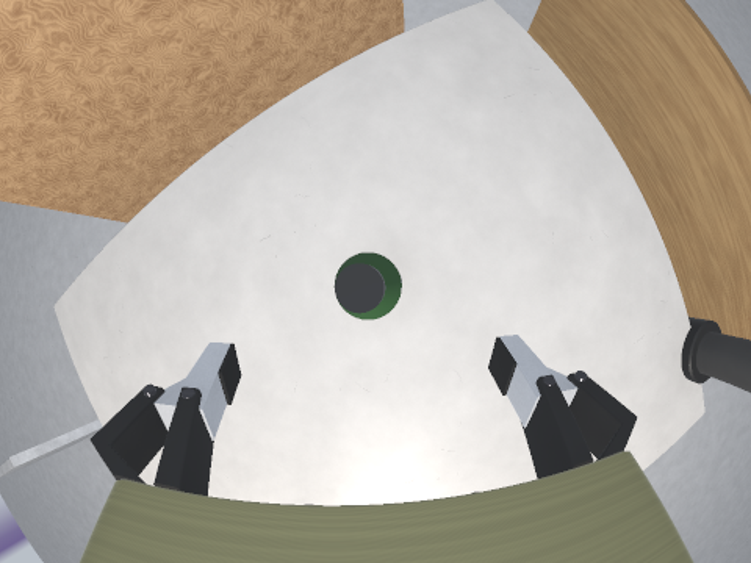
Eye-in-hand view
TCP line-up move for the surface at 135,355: 0.31 metres to the left, 0.20 metres down
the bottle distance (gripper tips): 0.08 metres
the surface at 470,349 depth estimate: 0.34 metres
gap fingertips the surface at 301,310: 0.25 metres
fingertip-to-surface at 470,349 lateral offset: 0.13 metres to the right
